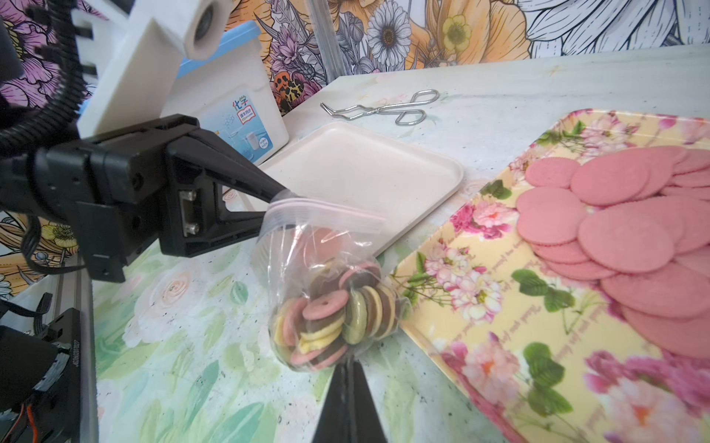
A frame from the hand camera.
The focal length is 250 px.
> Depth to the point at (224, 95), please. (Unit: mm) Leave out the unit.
386
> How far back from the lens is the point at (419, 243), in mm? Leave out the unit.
229
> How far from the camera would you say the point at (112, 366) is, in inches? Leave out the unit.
9.7
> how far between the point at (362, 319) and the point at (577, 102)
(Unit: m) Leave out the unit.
0.363
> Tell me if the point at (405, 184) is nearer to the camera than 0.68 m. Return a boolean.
true
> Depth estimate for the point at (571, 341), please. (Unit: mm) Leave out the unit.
145
